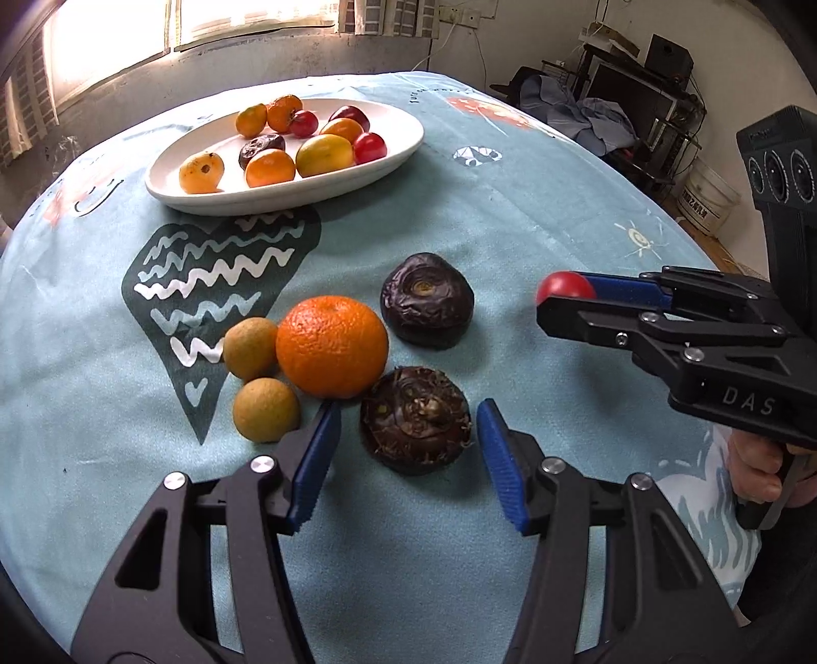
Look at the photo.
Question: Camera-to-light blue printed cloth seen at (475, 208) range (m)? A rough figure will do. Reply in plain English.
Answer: I'd estimate 0.21 m.

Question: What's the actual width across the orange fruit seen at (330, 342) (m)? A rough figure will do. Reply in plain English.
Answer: Best guess: 0.04 m.

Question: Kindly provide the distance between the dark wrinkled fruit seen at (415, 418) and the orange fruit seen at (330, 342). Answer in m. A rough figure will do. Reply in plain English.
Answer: Around 0.04 m.

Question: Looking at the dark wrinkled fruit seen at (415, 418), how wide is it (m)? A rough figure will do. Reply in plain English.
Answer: Just about 0.04 m.

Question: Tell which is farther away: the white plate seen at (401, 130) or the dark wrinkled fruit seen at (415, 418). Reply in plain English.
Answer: I'd go with the white plate.

